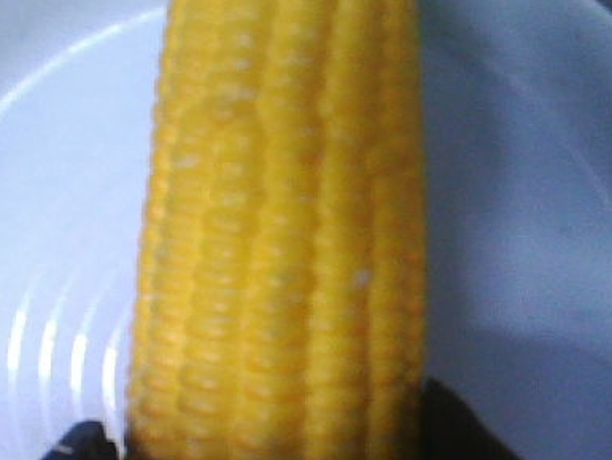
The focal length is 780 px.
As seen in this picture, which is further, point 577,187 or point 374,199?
point 577,187

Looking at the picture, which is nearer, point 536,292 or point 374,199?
point 374,199

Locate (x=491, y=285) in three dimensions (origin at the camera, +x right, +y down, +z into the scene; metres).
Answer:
(0.035, 0.011, 0.151)

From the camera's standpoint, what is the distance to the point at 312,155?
0.350ft

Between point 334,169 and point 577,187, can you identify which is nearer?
point 334,169

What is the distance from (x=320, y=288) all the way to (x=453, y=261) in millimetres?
57

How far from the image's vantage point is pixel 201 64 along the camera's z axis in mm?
112

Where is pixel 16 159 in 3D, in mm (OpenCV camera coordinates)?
(-59, -14, 158)

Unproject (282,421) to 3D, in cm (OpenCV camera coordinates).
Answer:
(-0.3, 2.4, 9.7)

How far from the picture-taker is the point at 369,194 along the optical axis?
0.355 feet

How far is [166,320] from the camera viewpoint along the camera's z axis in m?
0.107

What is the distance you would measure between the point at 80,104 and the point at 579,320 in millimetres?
105

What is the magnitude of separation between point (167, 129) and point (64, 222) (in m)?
0.054

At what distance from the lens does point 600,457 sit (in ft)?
0.478

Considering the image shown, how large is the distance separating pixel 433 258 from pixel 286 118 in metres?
0.055

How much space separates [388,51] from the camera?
11.4 cm

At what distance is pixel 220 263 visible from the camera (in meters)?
0.104

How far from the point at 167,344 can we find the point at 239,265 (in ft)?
0.050

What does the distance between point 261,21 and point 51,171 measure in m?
0.068

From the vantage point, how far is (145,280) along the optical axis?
112 mm

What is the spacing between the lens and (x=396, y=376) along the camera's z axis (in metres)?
0.104
